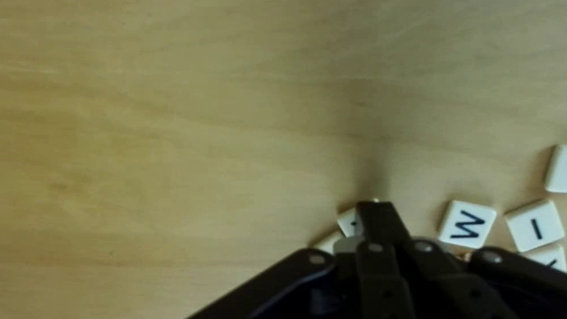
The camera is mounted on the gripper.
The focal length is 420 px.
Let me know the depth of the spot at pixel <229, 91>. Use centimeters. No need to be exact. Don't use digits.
sixteen centimetres
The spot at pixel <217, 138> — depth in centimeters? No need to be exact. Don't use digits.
seventeen centimetres
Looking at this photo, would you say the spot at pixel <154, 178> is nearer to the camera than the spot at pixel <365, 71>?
no
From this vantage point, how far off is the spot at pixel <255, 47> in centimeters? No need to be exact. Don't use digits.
fifteen centimetres
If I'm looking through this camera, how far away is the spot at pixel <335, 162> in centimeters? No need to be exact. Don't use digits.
sixteen centimetres
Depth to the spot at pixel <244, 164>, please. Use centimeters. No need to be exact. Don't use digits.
seventeen centimetres
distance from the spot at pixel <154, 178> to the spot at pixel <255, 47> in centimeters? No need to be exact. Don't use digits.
seven centimetres
